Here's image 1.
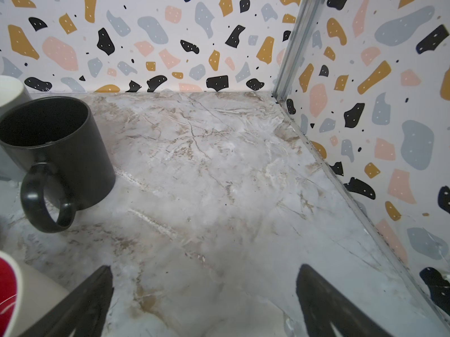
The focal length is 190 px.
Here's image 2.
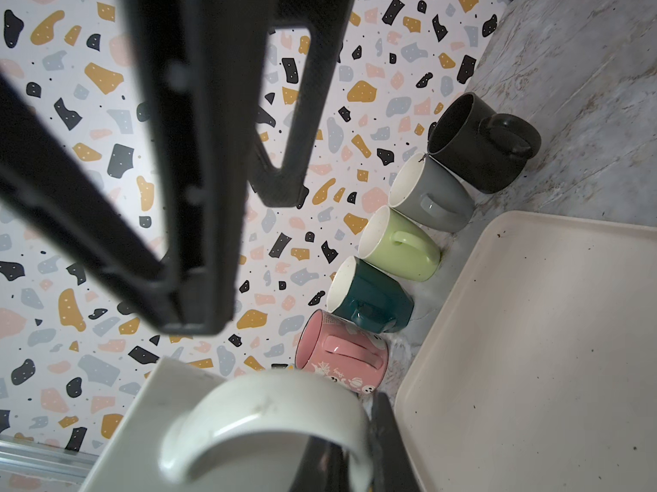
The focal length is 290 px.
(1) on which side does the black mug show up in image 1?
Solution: left
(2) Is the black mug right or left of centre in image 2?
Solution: right
